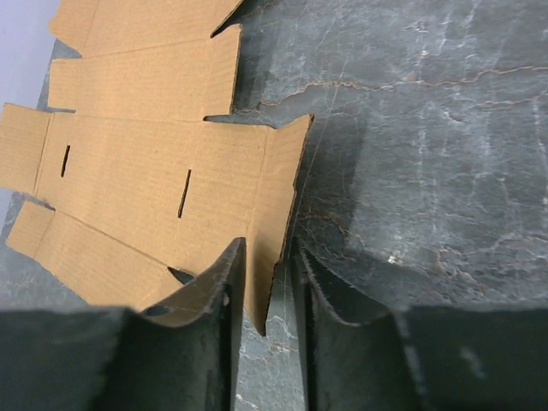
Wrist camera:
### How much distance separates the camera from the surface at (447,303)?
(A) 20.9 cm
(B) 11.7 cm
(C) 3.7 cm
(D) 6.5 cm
B

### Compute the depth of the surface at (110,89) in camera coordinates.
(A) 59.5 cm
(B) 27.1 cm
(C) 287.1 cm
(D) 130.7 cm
B

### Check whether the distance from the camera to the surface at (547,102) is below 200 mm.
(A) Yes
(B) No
A

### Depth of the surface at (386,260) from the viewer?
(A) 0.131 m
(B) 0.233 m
A

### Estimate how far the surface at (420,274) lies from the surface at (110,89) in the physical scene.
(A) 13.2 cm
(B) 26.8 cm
B

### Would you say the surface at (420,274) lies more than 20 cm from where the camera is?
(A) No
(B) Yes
A

